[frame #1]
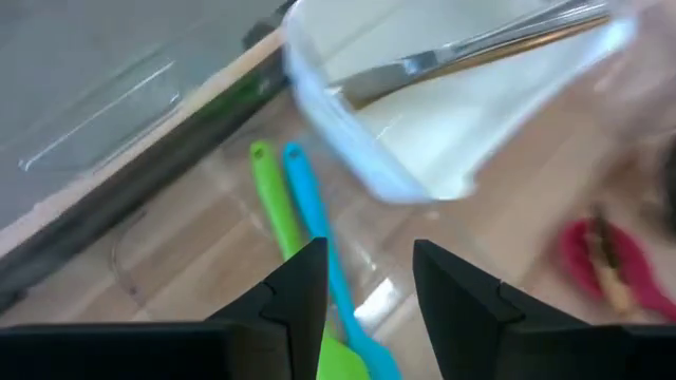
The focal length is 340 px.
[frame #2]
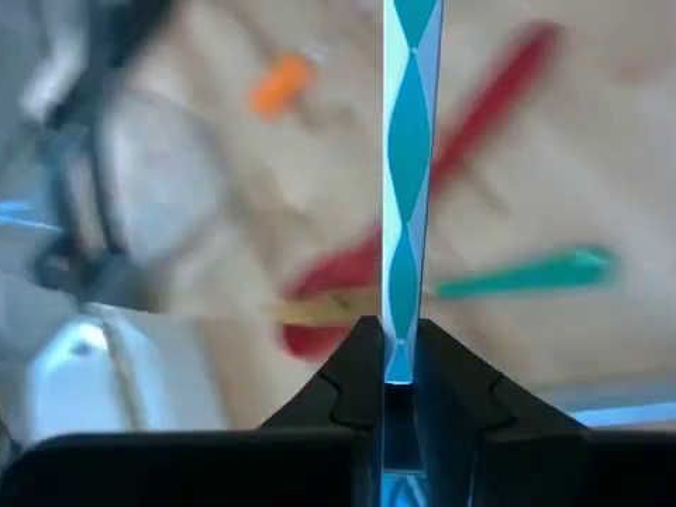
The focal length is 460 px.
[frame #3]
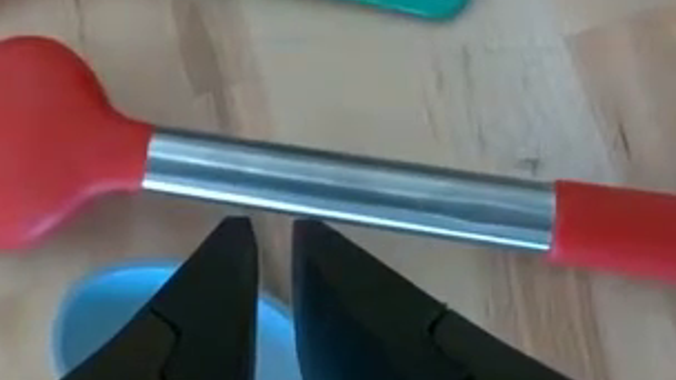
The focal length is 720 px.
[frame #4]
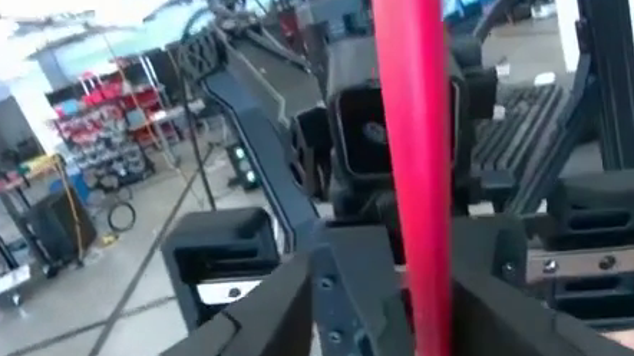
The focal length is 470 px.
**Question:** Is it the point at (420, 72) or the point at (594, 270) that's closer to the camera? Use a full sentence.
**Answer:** Of the point at (594, 270) and the point at (420, 72), the one nearer the lens is the point at (420, 72).

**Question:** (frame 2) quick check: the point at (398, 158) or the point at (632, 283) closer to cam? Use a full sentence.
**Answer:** The point at (398, 158) and the point at (632, 283) differ in depth, and the closer of them is the point at (398, 158).

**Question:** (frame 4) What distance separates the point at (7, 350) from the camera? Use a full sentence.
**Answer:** From where the picture was taken, the point at (7, 350) is about 295.7 cm away.

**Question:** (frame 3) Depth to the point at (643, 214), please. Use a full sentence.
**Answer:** The estimated depth of the point at (643, 214) from the camera is 18.8 cm.

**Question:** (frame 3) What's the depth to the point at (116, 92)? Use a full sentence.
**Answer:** The z-distance from the camera to the point at (116, 92) is 23.1 cm.

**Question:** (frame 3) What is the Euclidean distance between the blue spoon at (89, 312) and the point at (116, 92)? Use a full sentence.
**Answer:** The segment joining the blue spoon at (89, 312) and the point at (116, 92) has a length of 7.3 cm.

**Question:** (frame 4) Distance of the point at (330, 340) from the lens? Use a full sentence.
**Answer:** The point at (330, 340) sits 16.9 cm from the camera.

